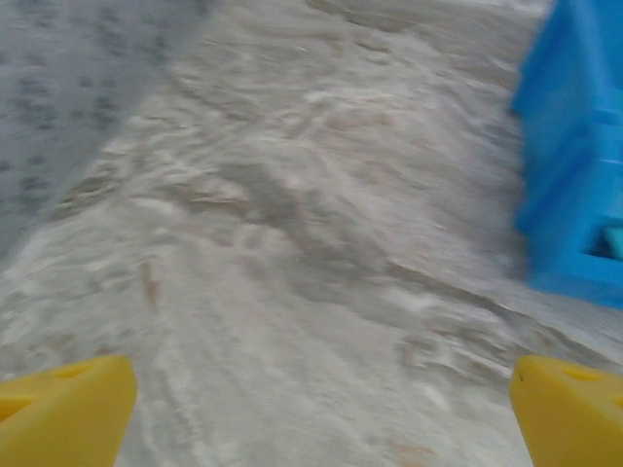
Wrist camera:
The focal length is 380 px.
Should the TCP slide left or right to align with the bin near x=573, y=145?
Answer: The bin near x=573, y=145? right.
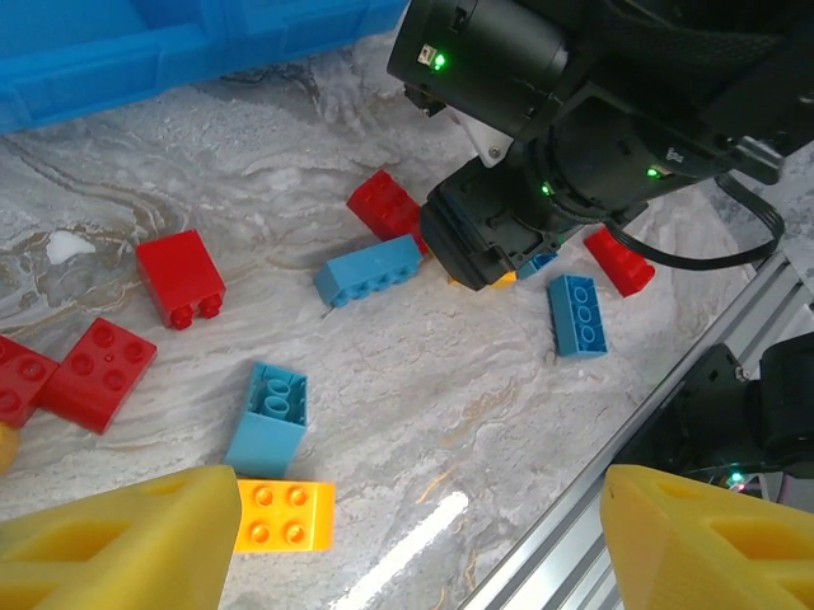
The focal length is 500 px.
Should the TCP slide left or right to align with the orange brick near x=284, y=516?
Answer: The orange brick near x=284, y=516? left.
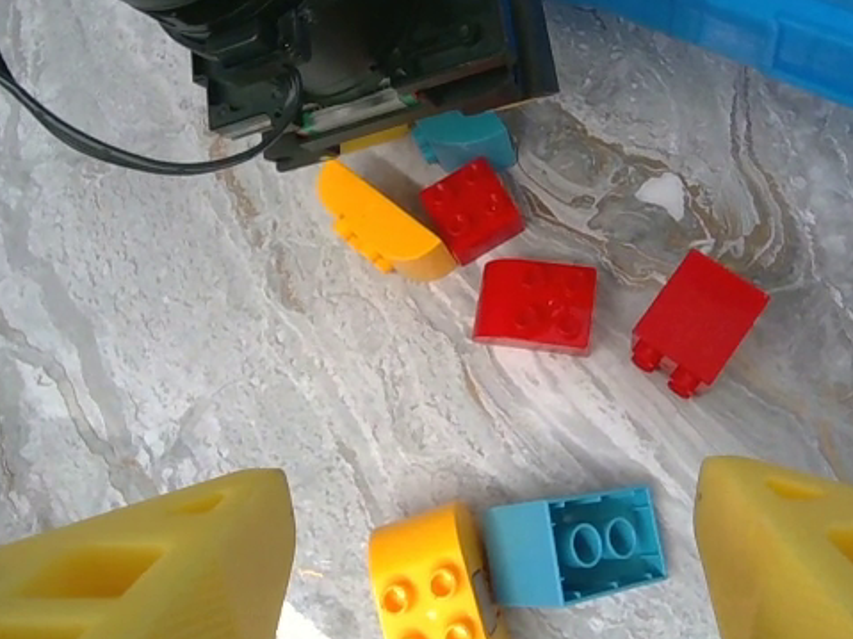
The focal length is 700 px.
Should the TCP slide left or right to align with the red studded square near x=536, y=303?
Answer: The red studded square near x=536, y=303? right.
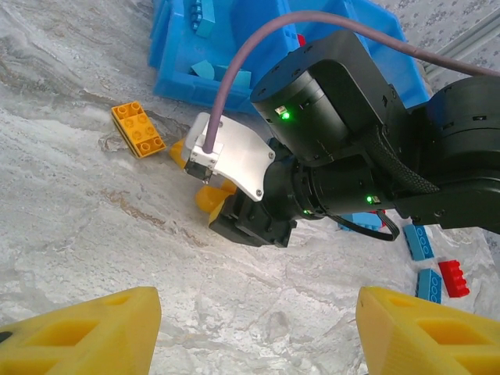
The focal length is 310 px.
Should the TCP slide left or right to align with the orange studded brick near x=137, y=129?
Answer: The orange studded brick near x=137, y=129? left.
